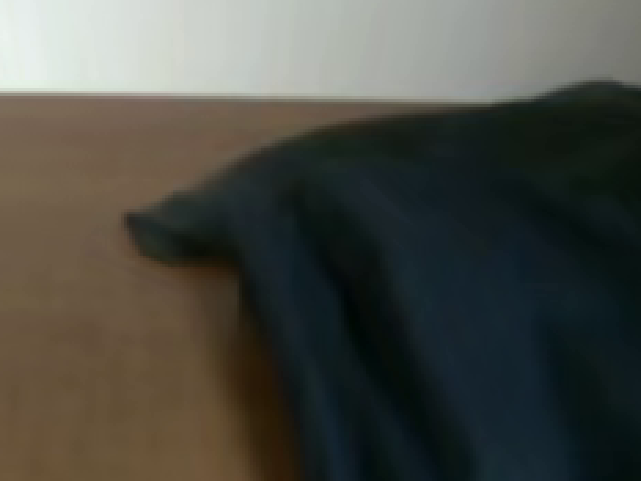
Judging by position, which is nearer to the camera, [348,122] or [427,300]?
[427,300]

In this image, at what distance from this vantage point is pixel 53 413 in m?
0.343

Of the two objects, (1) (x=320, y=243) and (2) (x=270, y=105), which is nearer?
(1) (x=320, y=243)

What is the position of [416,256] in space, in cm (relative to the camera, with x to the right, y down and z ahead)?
(3.9, 0.7, 39.6)

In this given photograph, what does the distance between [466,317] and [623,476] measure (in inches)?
3.26

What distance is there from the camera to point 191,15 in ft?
1.955

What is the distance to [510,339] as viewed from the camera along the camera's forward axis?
0.377 m

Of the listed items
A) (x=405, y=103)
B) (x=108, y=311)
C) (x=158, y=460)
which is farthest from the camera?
(x=405, y=103)

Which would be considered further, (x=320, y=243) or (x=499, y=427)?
(x=320, y=243)

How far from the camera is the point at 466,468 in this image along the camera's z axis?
0.318m

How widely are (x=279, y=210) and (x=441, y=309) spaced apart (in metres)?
0.126

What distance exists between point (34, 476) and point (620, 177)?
38.3 cm

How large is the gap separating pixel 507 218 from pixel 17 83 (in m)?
0.342

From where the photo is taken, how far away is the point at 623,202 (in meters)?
0.499

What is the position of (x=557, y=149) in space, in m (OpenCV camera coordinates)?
(0.141, -0.056, 0.577)

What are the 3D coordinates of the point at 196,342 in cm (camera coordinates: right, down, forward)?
(-5.5, 4.5, 39.4)

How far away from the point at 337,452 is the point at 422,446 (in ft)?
0.104

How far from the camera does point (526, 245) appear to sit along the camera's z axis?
443 millimetres

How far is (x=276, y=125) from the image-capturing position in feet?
1.969

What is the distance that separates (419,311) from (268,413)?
0.073 m

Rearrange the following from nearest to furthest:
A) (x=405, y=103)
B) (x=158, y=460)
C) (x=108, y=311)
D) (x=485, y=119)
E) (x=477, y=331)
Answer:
(x=158, y=460), (x=477, y=331), (x=108, y=311), (x=485, y=119), (x=405, y=103)

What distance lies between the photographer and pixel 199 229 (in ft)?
1.488

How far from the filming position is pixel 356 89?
2.134 ft
